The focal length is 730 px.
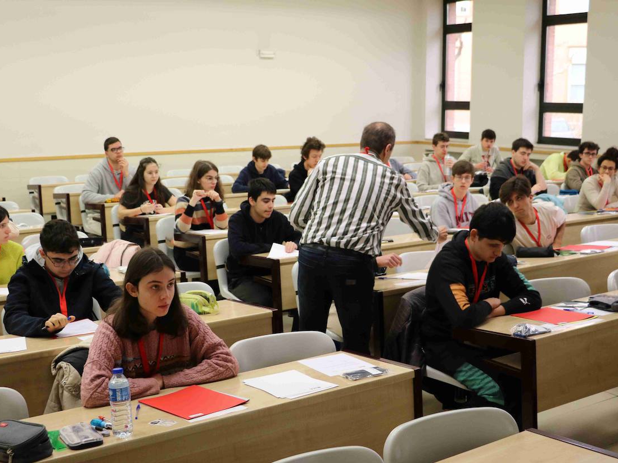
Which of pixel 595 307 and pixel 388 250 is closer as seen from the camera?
pixel 595 307

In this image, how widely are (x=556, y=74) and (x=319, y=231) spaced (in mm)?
8509

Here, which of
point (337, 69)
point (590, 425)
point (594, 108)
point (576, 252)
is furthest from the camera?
point (337, 69)

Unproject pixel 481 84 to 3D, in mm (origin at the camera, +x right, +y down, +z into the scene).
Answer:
(2801, -2395, 11790)

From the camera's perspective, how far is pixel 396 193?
3737mm

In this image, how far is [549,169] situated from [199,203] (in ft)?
18.1

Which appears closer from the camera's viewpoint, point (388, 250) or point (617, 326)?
point (617, 326)

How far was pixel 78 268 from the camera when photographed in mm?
3468

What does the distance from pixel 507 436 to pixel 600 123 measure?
877cm

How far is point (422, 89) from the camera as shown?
1314 centimetres

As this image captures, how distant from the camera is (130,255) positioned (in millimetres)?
4646

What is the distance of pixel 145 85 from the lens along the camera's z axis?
1067 cm

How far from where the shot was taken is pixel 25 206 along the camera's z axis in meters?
10.2

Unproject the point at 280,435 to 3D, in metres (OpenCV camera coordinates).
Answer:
(-0.10, 0.68, 2.44)

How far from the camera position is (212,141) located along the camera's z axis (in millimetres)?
11314

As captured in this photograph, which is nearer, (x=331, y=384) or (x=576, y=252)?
(x=331, y=384)

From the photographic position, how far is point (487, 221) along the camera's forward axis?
327 centimetres

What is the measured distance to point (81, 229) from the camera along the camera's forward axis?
27.5 ft

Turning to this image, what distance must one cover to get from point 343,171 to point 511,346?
123 centimetres

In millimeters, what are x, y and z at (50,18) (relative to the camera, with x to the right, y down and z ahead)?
(-3499, -2880, 9899)

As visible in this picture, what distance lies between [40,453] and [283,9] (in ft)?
34.5

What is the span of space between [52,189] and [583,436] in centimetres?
709

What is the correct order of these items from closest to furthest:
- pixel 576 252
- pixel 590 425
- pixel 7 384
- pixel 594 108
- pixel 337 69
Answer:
pixel 7 384 < pixel 590 425 < pixel 576 252 < pixel 594 108 < pixel 337 69
